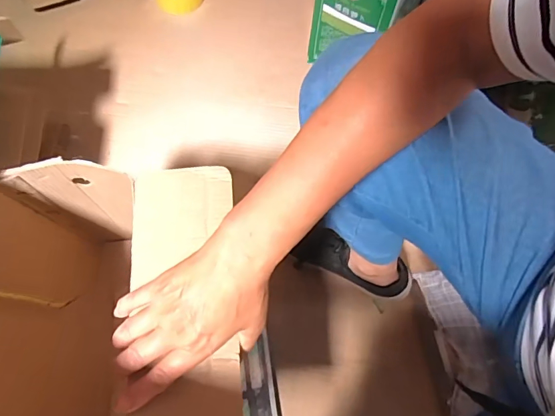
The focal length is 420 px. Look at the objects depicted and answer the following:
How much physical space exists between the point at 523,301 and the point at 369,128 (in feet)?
0.893

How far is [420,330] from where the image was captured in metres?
0.709

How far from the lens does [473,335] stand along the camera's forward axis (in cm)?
54.5

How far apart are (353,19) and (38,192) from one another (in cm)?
55.0

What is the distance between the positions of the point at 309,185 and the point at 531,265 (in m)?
0.260

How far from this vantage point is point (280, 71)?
2.837 ft

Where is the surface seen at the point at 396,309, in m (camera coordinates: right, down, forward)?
(0.197, 0.167, 0.716)

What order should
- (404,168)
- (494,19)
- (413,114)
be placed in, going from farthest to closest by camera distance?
(404,168) → (413,114) → (494,19)

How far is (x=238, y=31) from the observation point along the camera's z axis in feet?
2.938

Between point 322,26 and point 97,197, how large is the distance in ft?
1.673

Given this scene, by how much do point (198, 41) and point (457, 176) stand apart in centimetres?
69.2

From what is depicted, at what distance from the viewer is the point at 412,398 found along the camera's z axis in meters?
0.691

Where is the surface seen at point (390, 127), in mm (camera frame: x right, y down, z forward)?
(77, -55, 290)

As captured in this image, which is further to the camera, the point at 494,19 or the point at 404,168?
the point at 404,168

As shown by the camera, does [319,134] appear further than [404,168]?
No

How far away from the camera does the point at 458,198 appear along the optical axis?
388 mm

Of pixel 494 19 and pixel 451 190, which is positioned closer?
pixel 494 19

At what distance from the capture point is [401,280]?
664 mm

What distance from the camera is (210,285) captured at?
315 mm

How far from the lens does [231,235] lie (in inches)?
12.16

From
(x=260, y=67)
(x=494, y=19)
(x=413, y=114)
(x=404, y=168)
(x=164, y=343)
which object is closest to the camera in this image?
(x=494, y=19)

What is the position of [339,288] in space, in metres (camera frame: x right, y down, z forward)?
(0.104, 0.136, 0.727)

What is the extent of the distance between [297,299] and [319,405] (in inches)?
6.48
